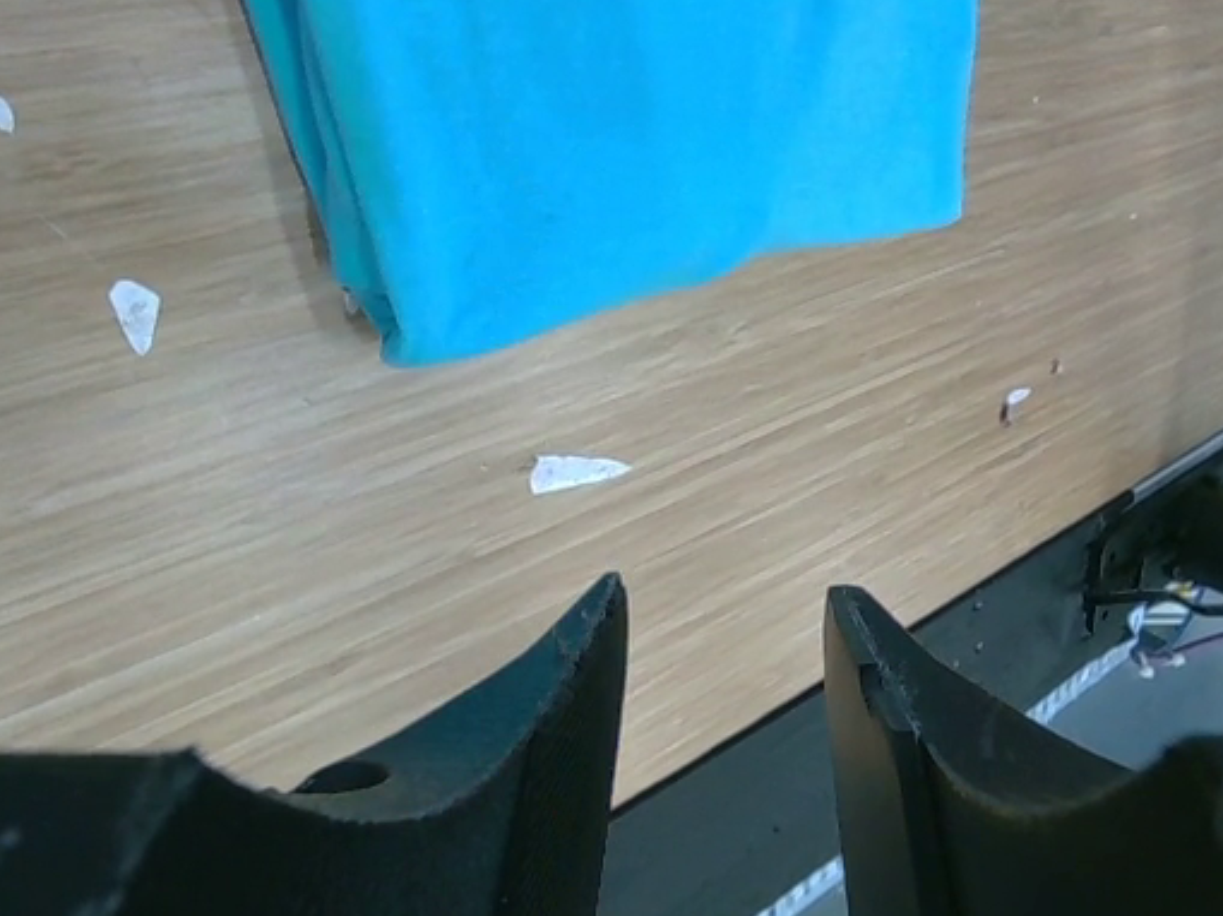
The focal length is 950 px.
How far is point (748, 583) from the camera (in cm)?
36.4
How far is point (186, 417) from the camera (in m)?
0.221
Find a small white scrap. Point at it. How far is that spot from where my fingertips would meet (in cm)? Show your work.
Where the fingertips would meet: pixel (730, 590), depth ≈ 14.9 cm
Small white scrap: pixel (133, 301), depth ≈ 20.7 cm
Forward = object depth - fingertip depth = 20.7 - 14.9 = 5.8 cm
Right of the fingertips ≈ -13.4 cm
Down from the fingertips ≈ -5.6 cm
Straight-line distance = √(forward² + right² + down²) = √(5.8² + (-13.4)² + (-5.6)²) = 15.6 cm
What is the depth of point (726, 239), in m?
0.258
